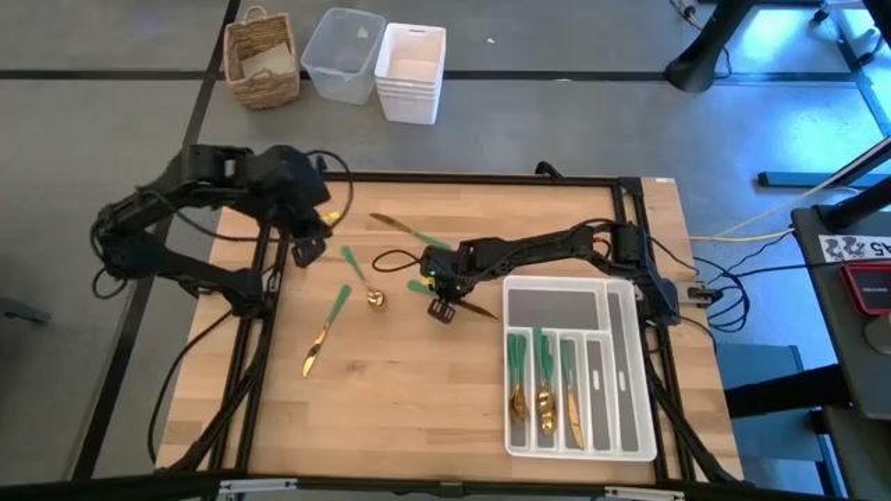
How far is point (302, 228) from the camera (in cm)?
70.6
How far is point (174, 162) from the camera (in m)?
0.582
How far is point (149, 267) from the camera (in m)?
0.714
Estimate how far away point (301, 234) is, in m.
0.694
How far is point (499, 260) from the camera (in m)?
0.814
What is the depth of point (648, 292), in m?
0.861
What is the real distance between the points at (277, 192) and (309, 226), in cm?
10.4
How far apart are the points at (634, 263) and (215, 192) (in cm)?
63.1
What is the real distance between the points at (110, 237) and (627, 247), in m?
0.781
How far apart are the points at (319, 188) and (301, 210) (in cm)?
4.5
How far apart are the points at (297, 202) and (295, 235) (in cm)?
6.2
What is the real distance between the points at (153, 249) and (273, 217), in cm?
24.0
